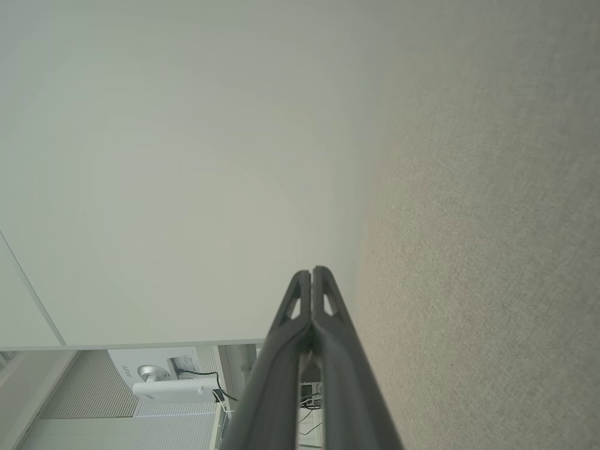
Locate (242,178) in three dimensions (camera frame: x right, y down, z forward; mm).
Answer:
(-138, -111, 766)

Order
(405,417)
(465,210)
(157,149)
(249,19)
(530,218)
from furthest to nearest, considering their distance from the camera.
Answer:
(157,149), (249,19), (405,417), (465,210), (530,218)

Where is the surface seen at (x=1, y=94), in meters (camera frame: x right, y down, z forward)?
(-0.608, -0.268, 0.647)

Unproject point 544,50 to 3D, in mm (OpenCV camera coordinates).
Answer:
(115, -82, 144)

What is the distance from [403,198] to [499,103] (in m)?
0.134

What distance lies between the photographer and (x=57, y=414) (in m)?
2.494

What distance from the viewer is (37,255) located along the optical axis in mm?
828

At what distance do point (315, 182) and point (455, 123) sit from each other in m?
0.568

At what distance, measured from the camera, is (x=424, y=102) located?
0.871ft

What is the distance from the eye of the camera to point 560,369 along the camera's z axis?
0.131 meters

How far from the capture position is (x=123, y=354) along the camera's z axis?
4.088ft

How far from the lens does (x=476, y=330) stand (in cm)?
18.6

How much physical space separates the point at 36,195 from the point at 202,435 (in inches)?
105.41

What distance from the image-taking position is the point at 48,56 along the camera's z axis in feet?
2.058

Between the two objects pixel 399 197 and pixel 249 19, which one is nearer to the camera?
pixel 399 197

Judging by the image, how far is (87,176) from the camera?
0.743 meters

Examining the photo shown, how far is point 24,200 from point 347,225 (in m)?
0.798

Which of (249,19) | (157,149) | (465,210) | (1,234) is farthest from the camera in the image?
(1,234)

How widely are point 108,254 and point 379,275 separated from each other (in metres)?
0.773

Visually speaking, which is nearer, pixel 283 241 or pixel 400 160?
pixel 400 160

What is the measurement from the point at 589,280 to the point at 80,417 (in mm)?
3615

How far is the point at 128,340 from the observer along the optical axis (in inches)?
39.03
